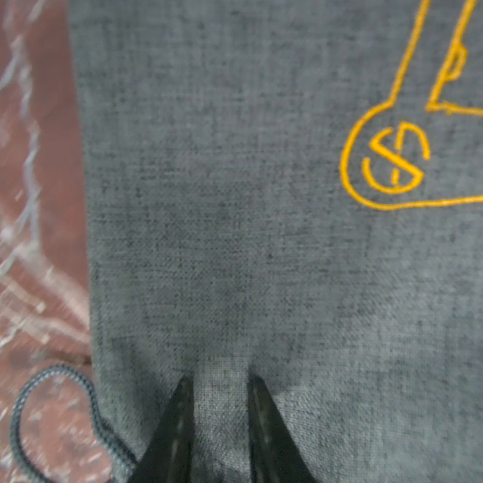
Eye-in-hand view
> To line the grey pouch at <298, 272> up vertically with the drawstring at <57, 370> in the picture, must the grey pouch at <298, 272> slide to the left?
yes
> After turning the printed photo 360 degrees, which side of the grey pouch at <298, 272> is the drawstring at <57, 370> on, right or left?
left
